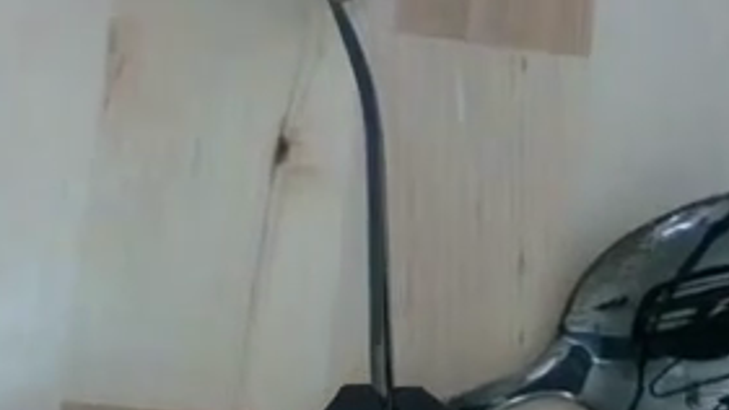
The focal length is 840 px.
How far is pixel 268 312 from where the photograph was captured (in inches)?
5.83

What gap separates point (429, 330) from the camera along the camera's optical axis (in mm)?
151

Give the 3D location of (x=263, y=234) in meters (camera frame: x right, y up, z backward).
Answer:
(-0.018, -0.006, -0.150)

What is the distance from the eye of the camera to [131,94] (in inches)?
5.94

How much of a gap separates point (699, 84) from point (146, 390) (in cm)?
11.7

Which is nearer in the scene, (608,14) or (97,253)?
(97,253)

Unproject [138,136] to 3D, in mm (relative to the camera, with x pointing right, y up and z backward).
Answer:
(-41, 12, -150)

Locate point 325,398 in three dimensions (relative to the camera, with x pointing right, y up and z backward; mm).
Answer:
(-7, -34, -147)

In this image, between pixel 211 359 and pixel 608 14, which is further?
pixel 608 14

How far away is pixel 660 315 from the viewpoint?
141 millimetres

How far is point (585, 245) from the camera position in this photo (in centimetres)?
15.8

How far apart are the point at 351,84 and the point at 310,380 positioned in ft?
0.178

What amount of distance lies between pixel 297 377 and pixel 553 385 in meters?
0.046

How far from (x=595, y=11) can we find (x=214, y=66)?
72 mm

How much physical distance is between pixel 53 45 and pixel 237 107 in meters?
0.035

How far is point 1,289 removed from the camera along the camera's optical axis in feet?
0.467

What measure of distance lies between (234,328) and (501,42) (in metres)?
0.072

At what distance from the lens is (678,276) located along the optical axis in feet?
0.464

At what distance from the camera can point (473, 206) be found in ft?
0.512

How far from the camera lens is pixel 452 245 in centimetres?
15.5
